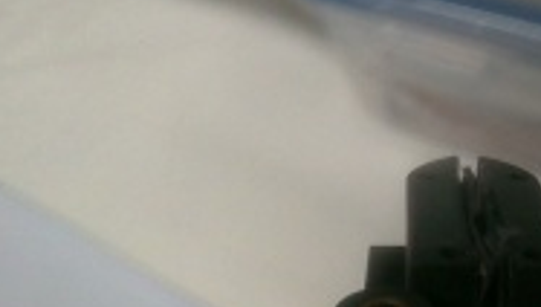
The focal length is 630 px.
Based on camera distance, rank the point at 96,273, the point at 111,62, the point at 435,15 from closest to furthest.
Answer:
the point at 435,15 → the point at 96,273 → the point at 111,62

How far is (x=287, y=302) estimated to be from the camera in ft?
0.437

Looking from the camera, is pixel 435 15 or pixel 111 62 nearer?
pixel 435 15

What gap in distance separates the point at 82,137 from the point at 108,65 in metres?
0.025

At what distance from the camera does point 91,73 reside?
0.635 feet

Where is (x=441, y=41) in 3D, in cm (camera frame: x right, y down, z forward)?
(2.9, -1.9, 10.5)

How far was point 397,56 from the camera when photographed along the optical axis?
0.118m

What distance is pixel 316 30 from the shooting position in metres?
0.174

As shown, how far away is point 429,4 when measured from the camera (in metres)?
0.100

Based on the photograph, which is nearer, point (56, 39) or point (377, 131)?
point (377, 131)

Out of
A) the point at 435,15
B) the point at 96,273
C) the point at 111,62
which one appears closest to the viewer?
the point at 435,15

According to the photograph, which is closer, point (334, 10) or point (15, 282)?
point (334, 10)

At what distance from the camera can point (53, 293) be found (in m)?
0.173

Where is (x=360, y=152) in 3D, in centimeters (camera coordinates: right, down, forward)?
(2.1, 0.0, 14.8)

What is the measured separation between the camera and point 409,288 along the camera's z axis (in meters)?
0.076

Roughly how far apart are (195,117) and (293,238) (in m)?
0.048

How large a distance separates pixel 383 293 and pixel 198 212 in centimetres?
8.6

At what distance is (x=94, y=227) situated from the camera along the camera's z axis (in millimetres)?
162

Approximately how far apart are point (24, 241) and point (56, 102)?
3.9 cm

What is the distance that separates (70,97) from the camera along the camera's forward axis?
7.50 inches

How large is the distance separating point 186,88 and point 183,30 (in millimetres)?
23

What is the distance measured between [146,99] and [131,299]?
0.174 ft

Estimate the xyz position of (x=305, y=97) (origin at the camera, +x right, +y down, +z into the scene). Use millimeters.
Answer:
(9, -14, 163)
